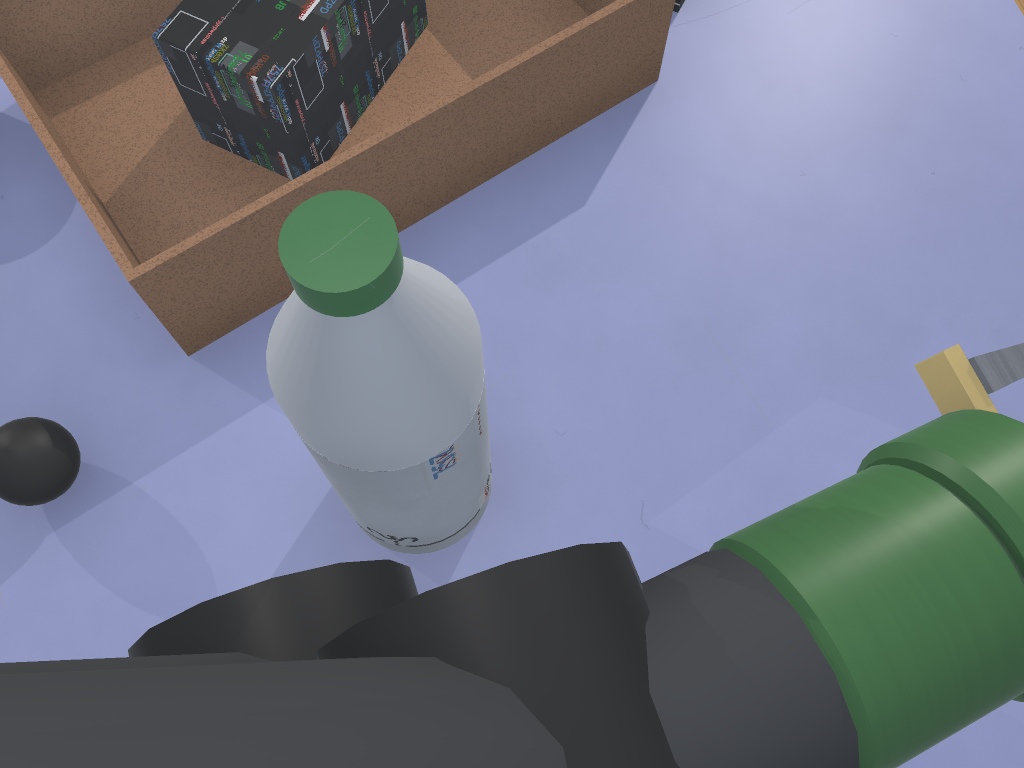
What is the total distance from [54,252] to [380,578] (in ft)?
1.024

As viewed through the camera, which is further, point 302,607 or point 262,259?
point 262,259

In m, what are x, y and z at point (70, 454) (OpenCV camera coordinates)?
(-0.197, 0.031, 0.396)

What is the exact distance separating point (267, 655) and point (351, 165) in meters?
0.239

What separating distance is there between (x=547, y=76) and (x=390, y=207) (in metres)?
0.101

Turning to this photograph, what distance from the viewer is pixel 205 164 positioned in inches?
19.03

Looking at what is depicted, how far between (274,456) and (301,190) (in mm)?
125

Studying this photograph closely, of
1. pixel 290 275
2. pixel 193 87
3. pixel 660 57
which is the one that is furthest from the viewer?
pixel 660 57

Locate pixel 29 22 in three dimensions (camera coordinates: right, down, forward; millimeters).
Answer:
(-254, -190, 469)

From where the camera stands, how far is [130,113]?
1.630 feet

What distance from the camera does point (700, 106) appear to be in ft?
1.648

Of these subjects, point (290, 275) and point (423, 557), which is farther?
point (423, 557)

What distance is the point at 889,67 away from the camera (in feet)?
1.684

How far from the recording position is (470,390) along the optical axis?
0.276 meters

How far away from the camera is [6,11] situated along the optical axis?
1.498ft

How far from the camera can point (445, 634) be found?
19.4 centimetres

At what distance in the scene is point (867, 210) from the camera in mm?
475
